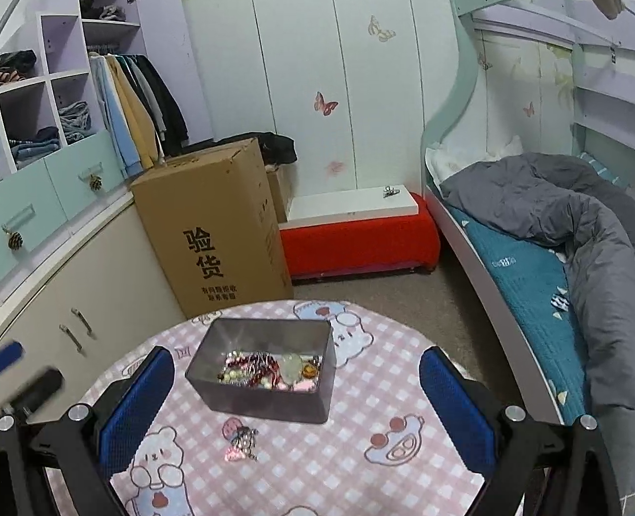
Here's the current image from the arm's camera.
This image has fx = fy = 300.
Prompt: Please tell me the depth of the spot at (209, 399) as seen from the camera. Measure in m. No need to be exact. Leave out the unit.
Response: 0.29

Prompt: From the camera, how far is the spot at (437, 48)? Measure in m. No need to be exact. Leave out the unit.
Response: 1.20

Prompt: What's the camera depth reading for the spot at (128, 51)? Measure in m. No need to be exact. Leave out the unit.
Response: 1.11

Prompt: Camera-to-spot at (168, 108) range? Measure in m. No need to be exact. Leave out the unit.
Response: 1.21

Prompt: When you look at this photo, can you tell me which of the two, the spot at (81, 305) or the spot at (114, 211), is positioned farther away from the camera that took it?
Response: spot at (114, 211)

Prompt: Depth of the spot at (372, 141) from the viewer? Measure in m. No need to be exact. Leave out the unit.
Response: 1.52

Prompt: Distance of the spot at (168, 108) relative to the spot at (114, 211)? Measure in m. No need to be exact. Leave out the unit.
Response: 0.64

